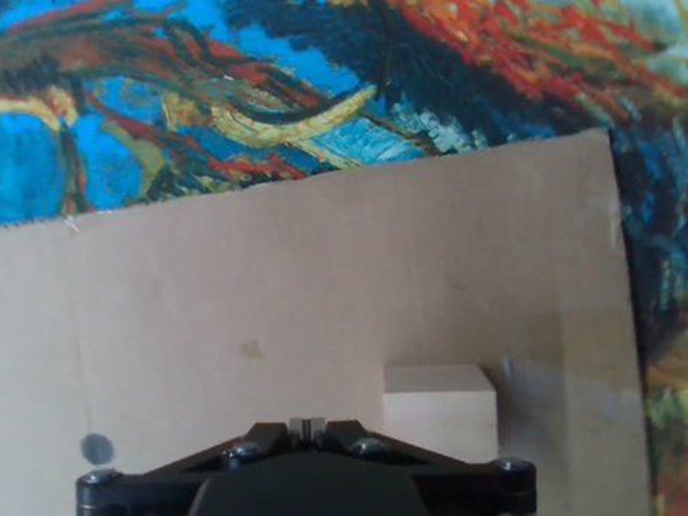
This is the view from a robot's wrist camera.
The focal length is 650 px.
<question>camera to pixel column 584, row 50 distance pls
Use m. Roughly is fine.</question>
<answer>0.40</answer>
<question>Does the gap between the lens and pixel column 234, row 295 exceed 0.3 m?</question>
<answer>Yes</answer>
<question>How far away does pixel column 595, row 27 sit from the point where this was shot, in m? Roughly is fine.</question>
<answer>0.40</answer>
<question>What's the z-distance of pixel column 595, row 209 from the camera, in m? Roughly is fine.</question>
<answer>0.40</answer>
<question>Looking at this photo, what's the depth of pixel column 35, row 346, in m? Roughly is fine.</question>
<answer>0.42</answer>
<question>If I drew a straight line from pixel column 35, row 346 to pixel column 187, row 30, how long would it be, in m? Roughly is fine.</question>
<answer>0.23</answer>
